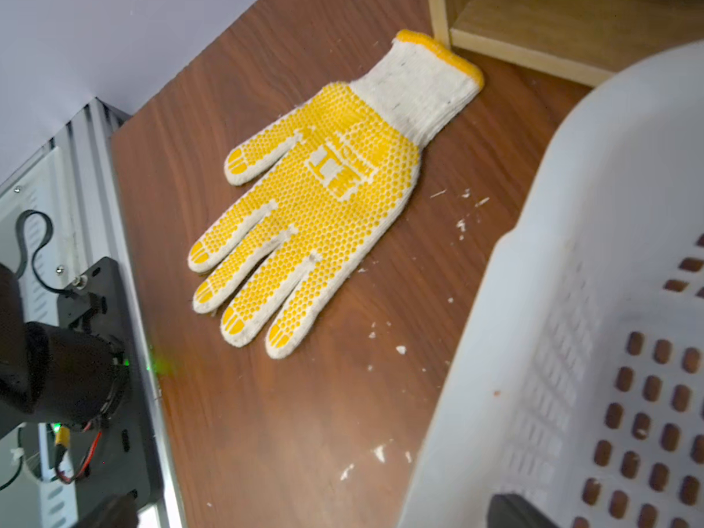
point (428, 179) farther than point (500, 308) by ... 14.7 centimeters
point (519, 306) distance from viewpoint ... 11.4 centimeters
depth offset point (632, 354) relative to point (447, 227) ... -4.9 centimeters
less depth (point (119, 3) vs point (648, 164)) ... point (648, 164)
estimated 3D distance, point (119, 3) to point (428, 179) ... 35.9 centimeters
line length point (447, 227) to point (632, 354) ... 10.4 centimeters
